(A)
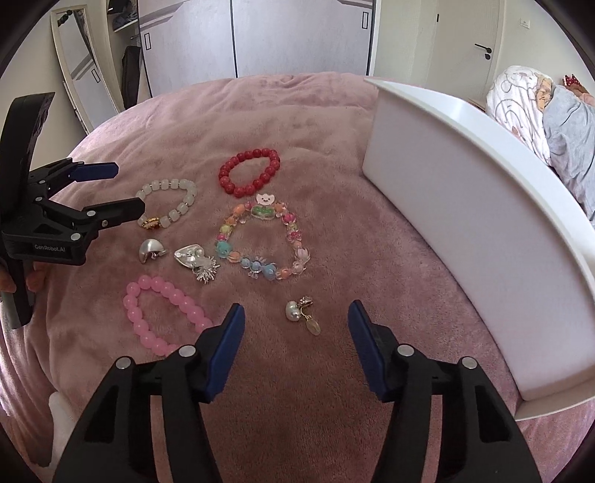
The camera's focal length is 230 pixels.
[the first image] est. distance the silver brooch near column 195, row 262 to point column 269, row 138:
6.8 in
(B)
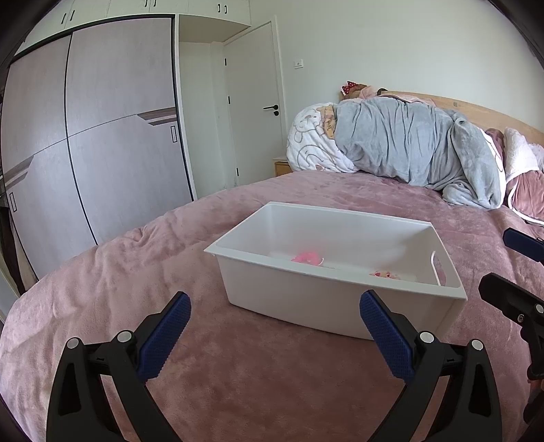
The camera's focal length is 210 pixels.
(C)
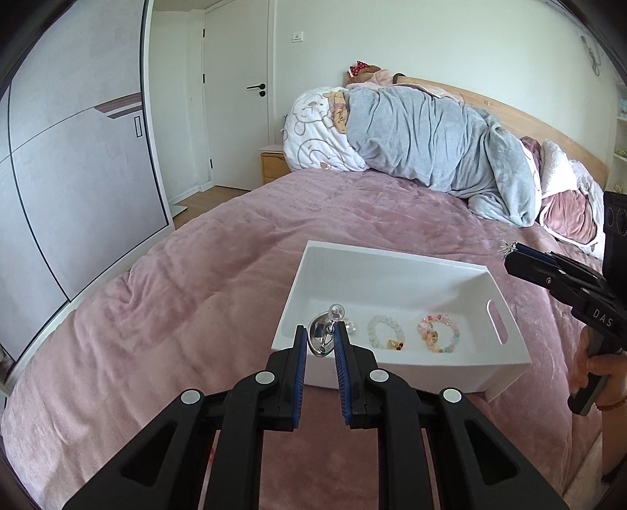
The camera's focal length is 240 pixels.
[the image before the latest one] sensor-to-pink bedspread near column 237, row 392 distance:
6.4 in
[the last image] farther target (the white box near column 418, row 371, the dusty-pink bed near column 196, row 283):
The dusty-pink bed
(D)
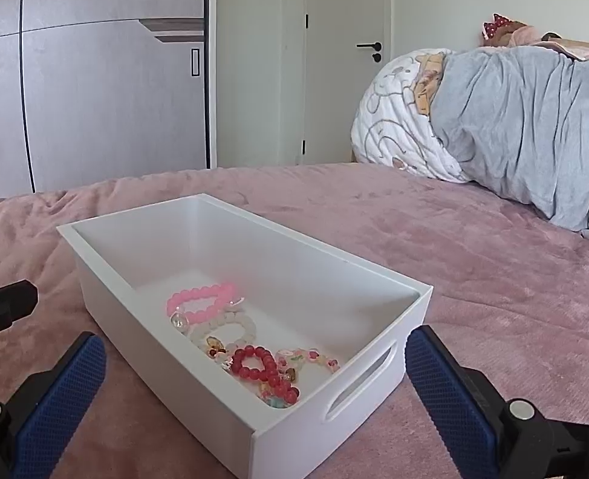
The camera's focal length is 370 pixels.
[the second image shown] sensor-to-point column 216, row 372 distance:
7.3 in
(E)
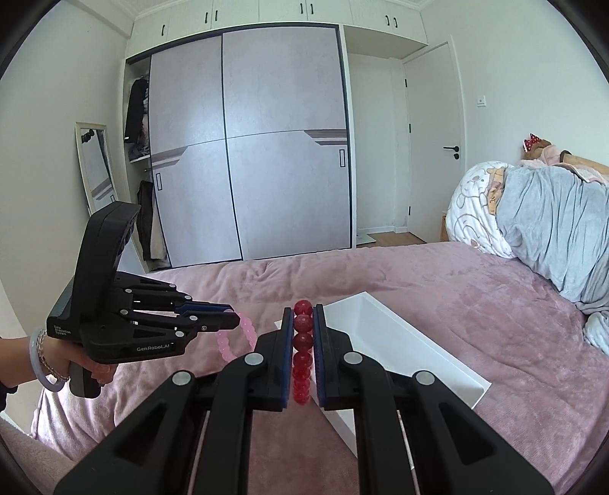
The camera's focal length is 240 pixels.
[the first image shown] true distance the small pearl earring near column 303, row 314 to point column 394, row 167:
5.5 in
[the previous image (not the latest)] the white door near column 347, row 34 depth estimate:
81.2 in
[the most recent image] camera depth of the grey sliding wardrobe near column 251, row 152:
62.8 in
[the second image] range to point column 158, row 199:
59.5 in
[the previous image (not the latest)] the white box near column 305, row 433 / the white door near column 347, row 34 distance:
93.0 in
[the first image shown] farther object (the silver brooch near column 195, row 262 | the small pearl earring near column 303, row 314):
The silver brooch
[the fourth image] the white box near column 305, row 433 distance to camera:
6.9 in
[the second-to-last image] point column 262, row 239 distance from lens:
14.4 in
